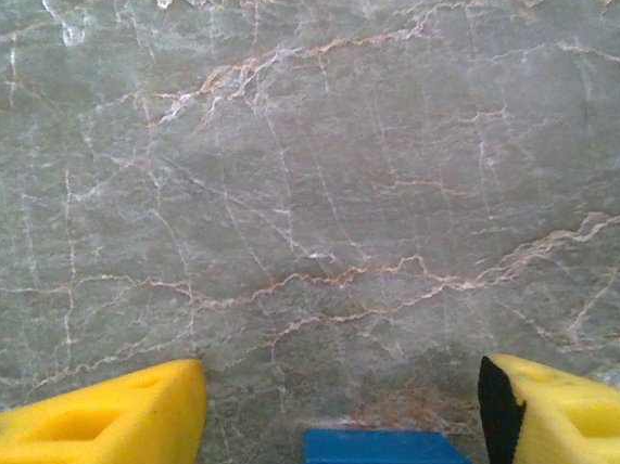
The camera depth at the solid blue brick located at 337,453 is 8.1 cm.
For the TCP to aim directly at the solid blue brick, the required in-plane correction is 0.1 cm to the left and 0.3 cm down.
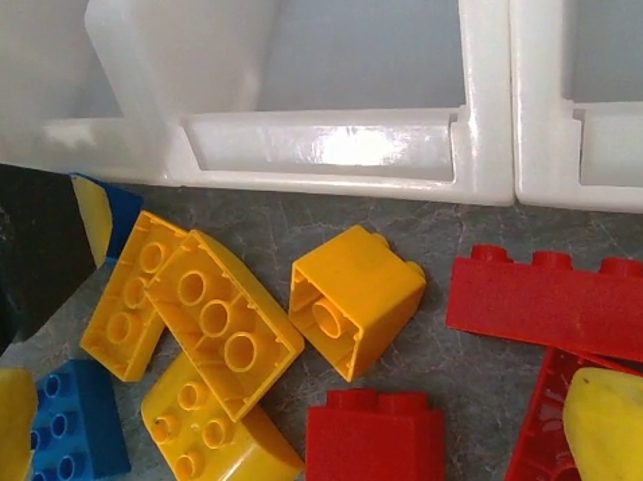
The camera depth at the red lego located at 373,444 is 13.9 cm.
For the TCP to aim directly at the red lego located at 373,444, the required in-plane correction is 1.9 cm to the right and 4.8 cm down.
